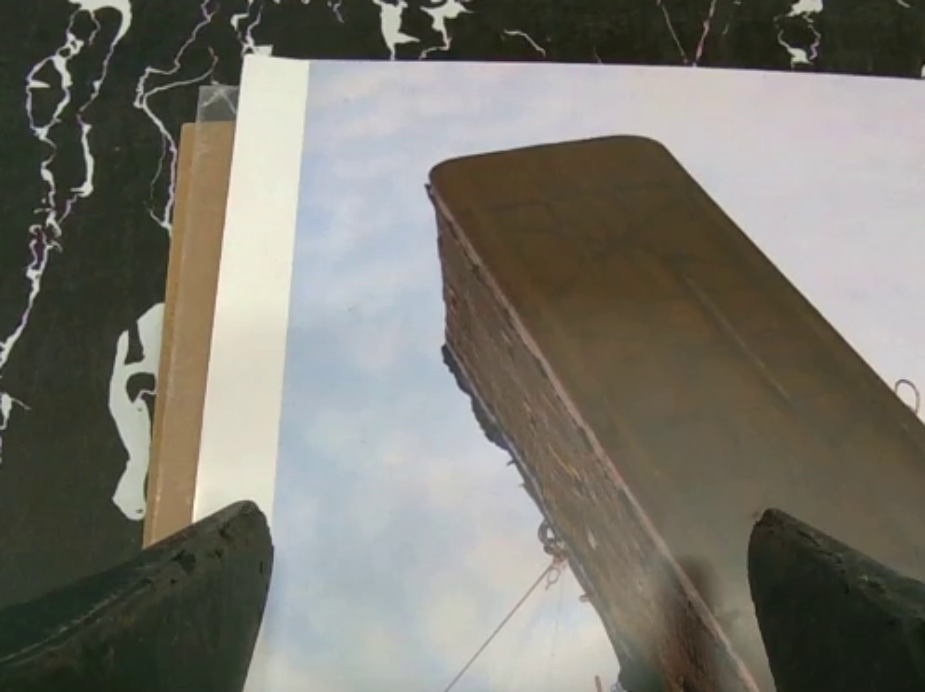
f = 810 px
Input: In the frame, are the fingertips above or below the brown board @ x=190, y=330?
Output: Below
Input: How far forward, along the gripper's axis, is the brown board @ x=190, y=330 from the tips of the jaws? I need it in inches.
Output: 2.2 inches
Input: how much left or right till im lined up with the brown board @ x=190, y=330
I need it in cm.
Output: Left: 7.5 centimeters
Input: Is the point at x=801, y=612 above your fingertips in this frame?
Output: No
